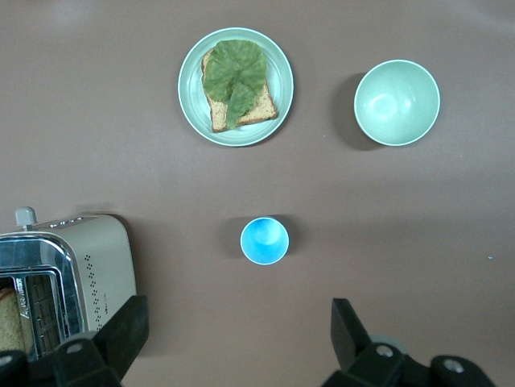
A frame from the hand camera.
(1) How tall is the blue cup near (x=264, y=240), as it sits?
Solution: ~6.3 cm
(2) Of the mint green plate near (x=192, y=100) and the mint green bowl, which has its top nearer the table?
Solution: The mint green plate
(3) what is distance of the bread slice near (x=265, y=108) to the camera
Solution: ~53.5 cm
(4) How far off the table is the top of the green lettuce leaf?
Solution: ~4.3 cm
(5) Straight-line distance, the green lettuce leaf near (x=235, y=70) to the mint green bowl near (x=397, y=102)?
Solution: ~28.3 cm
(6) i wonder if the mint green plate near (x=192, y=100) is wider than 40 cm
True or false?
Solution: False
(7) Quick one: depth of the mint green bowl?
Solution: ~53.4 cm
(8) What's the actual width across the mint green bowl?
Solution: ~13.3 cm
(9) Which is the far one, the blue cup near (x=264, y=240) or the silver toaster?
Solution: The blue cup
